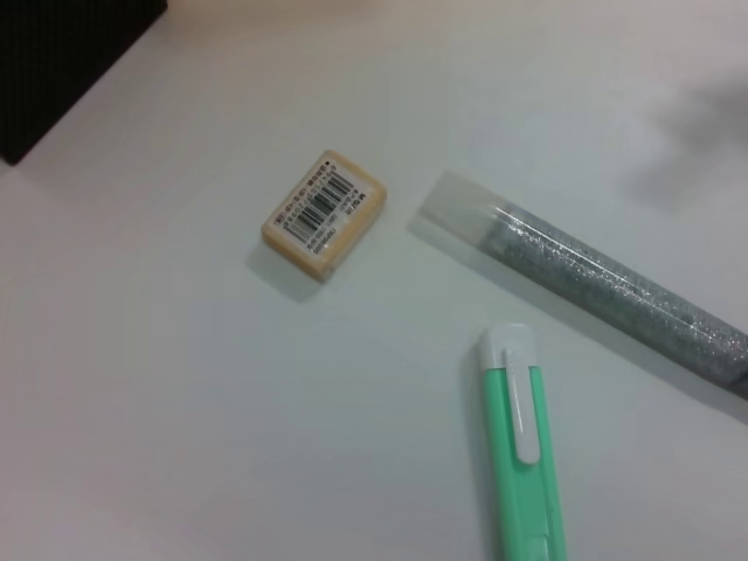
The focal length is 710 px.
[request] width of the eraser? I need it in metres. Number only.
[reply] 0.023
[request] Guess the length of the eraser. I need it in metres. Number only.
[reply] 0.034
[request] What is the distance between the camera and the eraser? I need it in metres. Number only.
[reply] 0.202
